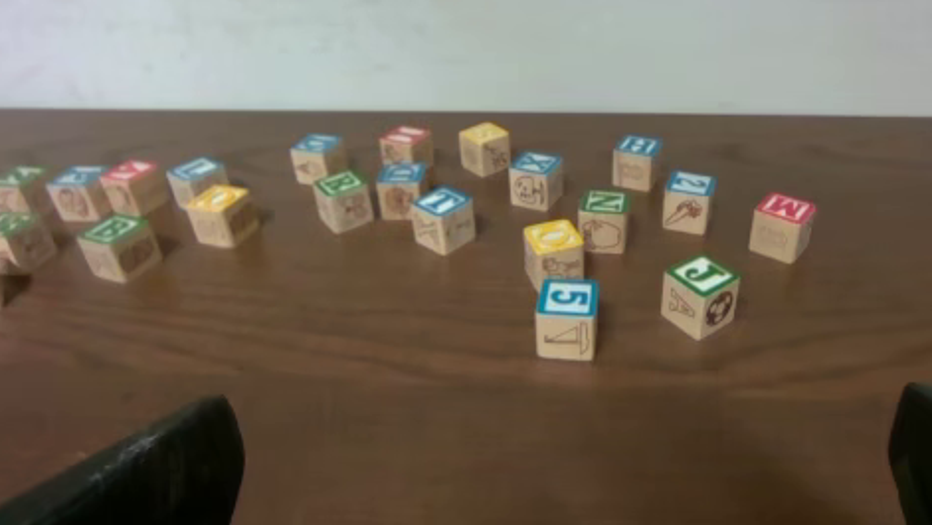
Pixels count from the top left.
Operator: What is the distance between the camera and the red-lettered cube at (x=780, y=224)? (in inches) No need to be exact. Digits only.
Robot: 16
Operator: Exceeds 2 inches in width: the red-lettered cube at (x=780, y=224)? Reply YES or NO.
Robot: NO.
